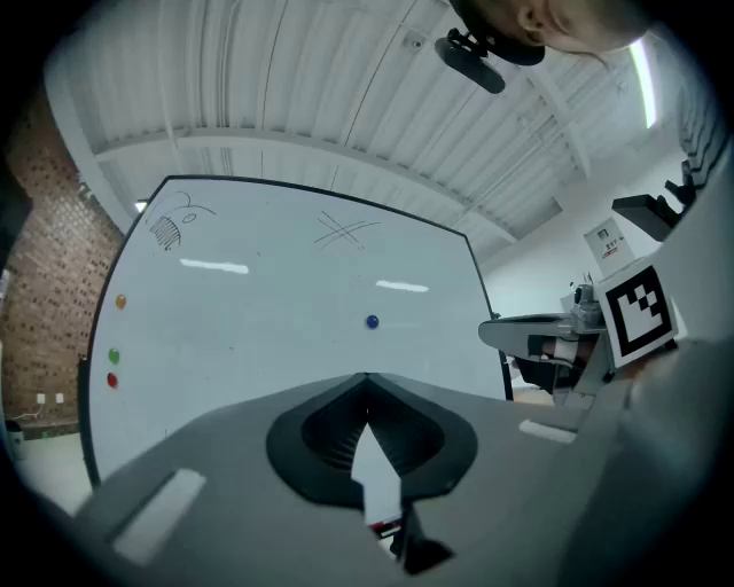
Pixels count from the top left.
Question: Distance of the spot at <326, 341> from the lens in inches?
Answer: The camera is 13.1 inches from the spot at <326, 341>.

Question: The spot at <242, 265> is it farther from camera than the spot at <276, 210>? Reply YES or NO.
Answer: NO

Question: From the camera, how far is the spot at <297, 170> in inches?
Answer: Depth: 56.9 inches.

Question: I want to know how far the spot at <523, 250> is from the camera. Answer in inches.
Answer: Somewhere near 104.2 inches.

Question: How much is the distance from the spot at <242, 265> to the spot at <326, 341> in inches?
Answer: About 9.5 inches.

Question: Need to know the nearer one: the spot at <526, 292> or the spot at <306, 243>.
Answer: Should be the spot at <306, 243>.

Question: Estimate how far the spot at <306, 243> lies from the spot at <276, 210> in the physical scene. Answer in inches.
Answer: roughly 5.2 inches

